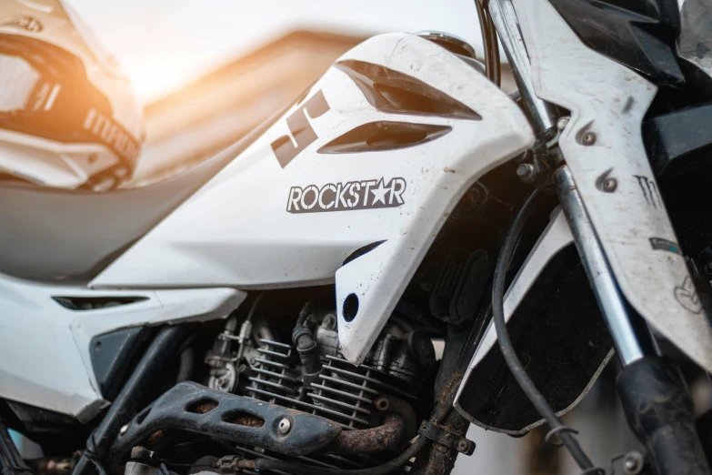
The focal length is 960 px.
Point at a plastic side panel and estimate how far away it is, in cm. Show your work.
Pixel: (335, 194)
Edges: (91, 285), (509, 99)
Size in the image = √((509 - 91)² + (285 - 99)²) = 458 px
Physical size ≈ 61.1 cm
Distance = focal length · physical size / size in the image = 960 · 61.1 / 458 = 128.1 cm
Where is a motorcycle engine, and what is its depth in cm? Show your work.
Pixel: (324, 375)
Edges: (205, 360), (420, 384)
Size in the image = √((420 - 205)² + (384 - 360)²) = 216 px
Physical size ≈ 29.2 cm
Distance = focal length · physical size / size in the image = 960 · 29.2 / 216 = 129.8 cm
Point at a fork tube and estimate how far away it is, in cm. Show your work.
Pixel: (603, 278)
Edges: (557, 169), (639, 358)
Size in the image = √((639 - 557)² + (358 - 169)²) = 206 px
Physical size ≈ 21.7 cm
Distance = focal length · physical size / size in the image = 960 · 21.7 / 206 = 101.1 cm
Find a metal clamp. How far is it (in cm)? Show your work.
Pixel: (446, 438)
Edges: (420, 427), (474, 450)
Size in the image = √((474 - 420)² + (450 - 427)²) = 59 px
Physical size ≈ 7.3 cm
Distance = focal length · physical size / size in the image = 960 · 7.3 / 59 = 118.8 cm
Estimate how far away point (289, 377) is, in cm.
134.3
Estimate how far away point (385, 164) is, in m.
1.23
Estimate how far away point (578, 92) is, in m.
1.09
